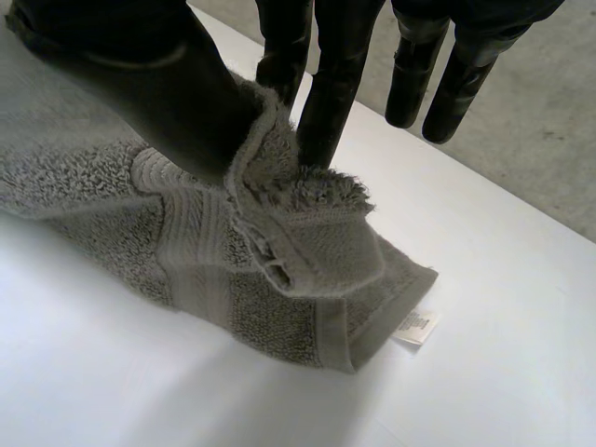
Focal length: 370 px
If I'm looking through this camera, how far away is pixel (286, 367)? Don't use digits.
thirteen inches

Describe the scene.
A black robotic hand is pinching part of a grey towel that lies on a smooth white surface. A small white tag sticks out near the towel's corner. A plain grey floor is visible beyond the edge of the surface.

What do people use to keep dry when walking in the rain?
An umbrella or raincoat

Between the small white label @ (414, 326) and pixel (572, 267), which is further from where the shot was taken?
pixel (572, 267)

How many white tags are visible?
There is one white tag visible.

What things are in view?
Robotic hand, towel, tag, white surface, grey floor

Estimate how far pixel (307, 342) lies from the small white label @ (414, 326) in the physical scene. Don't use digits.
five inches

